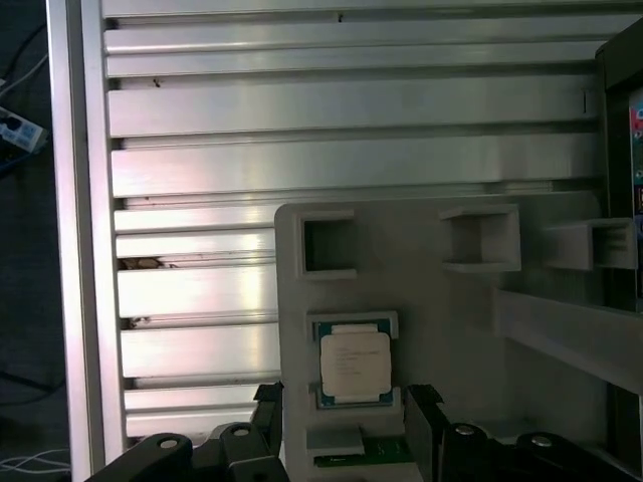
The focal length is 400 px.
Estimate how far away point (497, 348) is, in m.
0.261
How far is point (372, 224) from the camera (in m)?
0.258
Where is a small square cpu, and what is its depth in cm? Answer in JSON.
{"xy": [356, 369], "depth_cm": 24.4}
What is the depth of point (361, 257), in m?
0.258
